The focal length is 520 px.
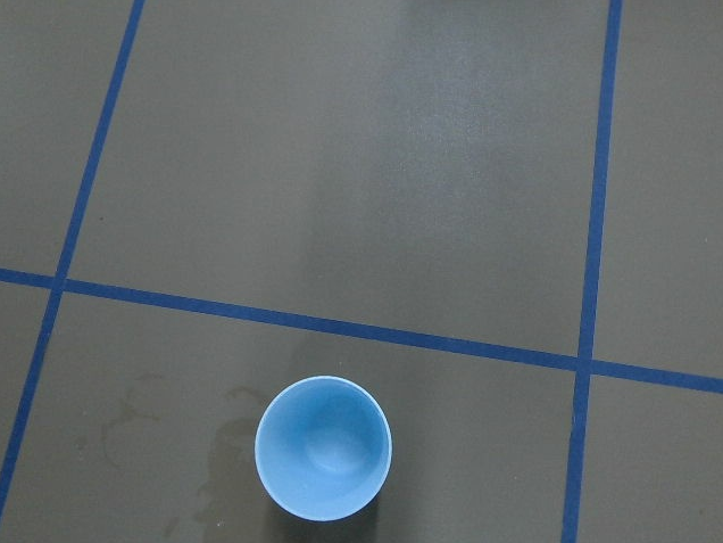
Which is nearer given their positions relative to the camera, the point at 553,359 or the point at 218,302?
the point at 553,359

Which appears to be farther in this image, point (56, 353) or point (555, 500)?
point (56, 353)

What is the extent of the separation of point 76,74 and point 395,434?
395 millimetres

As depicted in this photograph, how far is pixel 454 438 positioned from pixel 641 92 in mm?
299

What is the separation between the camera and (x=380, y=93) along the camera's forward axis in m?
0.42

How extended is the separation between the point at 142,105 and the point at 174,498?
0.31 metres

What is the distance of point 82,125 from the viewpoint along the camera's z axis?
435 mm

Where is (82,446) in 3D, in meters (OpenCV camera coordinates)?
(-0.205, 0.129, 0.385)

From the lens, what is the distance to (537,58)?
0.41 metres

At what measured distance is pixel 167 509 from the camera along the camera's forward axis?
1.223 ft

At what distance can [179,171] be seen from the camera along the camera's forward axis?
42.1cm

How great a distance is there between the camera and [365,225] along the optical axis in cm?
40.1

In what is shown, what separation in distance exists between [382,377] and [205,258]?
163 millimetres

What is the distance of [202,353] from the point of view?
1.286 feet

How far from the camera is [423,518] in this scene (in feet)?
1.18

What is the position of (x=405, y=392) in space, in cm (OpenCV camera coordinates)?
(3.1, 8.6, 37.6)

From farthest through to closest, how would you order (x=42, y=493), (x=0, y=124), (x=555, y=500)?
(x=0, y=124) > (x=42, y=493) > (x=555, y=500)

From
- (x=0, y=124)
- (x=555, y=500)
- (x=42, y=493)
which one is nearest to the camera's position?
(x=555, y=500)

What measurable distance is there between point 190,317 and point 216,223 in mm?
75

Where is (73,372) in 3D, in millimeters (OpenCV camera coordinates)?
(-218, 77, 396)

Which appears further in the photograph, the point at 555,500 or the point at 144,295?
the point at 144,295

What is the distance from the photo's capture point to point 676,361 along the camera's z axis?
365mm

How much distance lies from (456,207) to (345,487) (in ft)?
0.70
